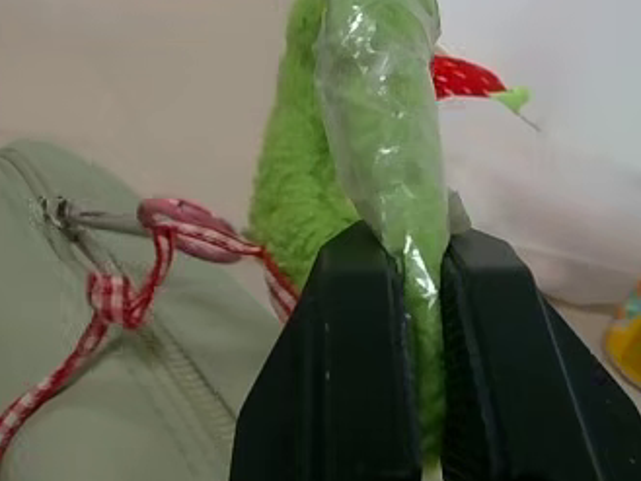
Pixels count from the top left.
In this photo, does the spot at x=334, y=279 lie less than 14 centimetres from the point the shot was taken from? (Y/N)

Y

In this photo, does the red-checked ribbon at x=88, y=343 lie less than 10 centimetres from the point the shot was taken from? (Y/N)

N

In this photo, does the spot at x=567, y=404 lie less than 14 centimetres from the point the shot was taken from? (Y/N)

Y

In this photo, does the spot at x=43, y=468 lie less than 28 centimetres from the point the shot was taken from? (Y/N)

Y

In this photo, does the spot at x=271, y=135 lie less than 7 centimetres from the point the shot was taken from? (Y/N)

N

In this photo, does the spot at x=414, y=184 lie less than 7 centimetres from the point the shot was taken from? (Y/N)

N

